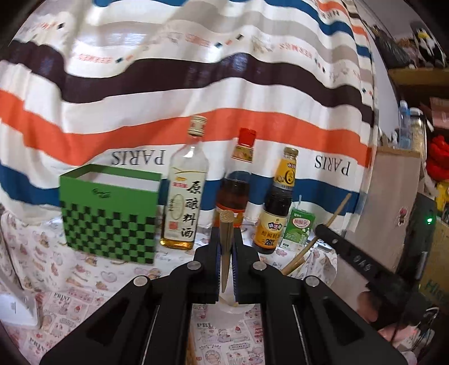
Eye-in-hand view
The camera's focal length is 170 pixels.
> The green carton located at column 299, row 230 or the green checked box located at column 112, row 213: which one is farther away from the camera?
the green carton
